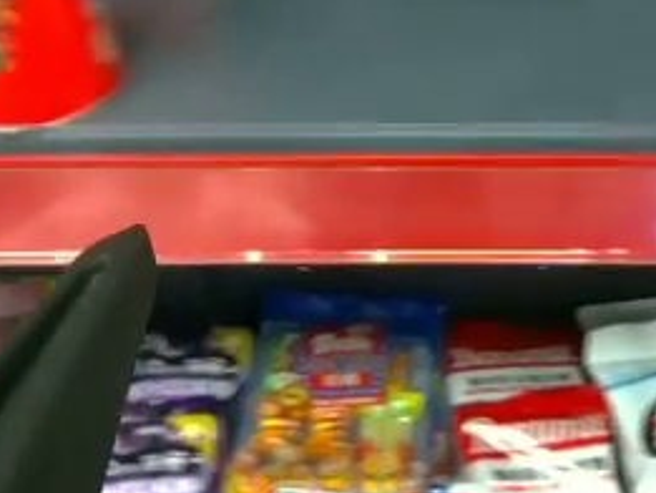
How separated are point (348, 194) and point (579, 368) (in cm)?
43.2

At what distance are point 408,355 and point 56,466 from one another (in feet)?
2.000

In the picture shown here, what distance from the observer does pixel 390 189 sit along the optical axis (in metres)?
0.295

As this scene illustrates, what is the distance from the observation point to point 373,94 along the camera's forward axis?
0.317 m

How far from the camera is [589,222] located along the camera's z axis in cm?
29.2

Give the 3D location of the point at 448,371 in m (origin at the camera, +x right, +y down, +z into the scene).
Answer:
(0.104, 0.107, 0.693)

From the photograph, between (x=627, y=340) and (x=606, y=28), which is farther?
(x=627, y=340)

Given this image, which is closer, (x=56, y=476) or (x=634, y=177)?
(x=56, y=476)

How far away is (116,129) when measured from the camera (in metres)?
0.311

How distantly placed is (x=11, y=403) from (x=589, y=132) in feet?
0.794

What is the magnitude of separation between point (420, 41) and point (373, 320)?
1.304ft

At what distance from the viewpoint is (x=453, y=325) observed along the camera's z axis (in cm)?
73.4

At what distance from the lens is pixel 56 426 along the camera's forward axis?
0.095m

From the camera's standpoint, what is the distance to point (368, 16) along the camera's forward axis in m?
0.366

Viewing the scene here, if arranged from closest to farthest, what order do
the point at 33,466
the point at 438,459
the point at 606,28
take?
the point at 33,466
the point at 606,28
the point at 438,459

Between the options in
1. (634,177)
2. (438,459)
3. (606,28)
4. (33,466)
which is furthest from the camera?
(438,459)

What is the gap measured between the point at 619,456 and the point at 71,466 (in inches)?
23.25

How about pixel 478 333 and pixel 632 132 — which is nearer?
pixel 632 132

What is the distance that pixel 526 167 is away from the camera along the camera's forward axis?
28.8cm

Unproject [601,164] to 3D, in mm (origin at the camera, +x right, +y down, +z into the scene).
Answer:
(97, -29, 286)

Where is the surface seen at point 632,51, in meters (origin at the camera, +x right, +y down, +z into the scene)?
(0.125, -0.079, 0.331)

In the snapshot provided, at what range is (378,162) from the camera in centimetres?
29.5

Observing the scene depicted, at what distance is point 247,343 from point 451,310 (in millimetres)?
185
